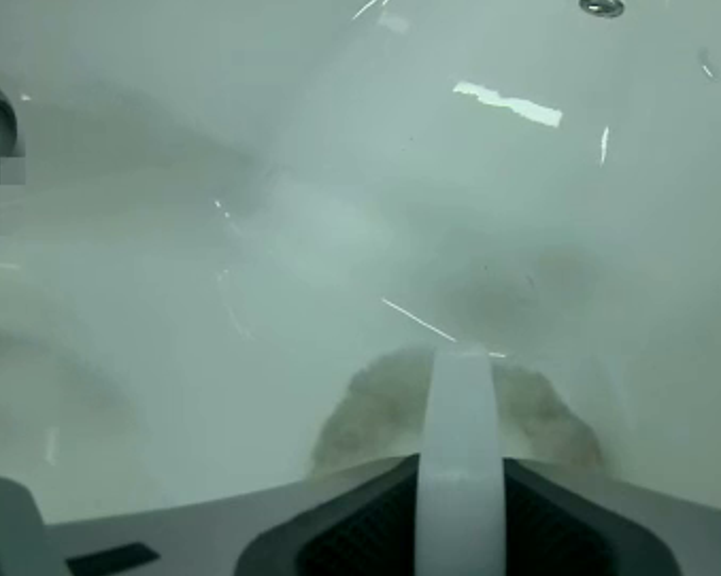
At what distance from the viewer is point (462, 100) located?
13.31 inches

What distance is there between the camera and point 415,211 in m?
0.334

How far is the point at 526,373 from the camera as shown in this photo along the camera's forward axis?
249mm

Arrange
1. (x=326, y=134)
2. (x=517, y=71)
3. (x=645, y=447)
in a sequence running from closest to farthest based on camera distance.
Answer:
(x=645, y=447)
(x=517, y=71)
(x=326, y=134)

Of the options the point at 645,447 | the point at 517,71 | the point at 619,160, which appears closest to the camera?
the point at 645,447

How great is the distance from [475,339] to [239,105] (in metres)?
0.450

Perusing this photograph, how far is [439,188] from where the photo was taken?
327 mm

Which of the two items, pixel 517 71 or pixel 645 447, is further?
pixel 517 71

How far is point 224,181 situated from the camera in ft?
1.461

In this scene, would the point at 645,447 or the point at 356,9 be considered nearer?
the point at 645,447

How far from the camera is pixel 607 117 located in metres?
0.255

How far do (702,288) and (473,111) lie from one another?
31.0 centimetres

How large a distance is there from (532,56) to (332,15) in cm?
32.0

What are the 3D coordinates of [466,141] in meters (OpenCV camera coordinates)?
(0.108, -0.164, 0.324)

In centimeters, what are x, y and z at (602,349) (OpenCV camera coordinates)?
(20.4, 5.4, 22.0)

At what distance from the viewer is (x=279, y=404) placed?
36.1 cm

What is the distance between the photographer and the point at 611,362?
0.215m

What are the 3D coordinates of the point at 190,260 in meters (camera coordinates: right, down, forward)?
(-0.222, -0.036, 0.426)

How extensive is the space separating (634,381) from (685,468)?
3.90 inches

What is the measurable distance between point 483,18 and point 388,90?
0.178 metres

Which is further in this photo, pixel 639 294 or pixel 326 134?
pixel 326 134

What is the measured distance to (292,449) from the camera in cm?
34.0

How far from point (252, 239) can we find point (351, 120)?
195 millimetres
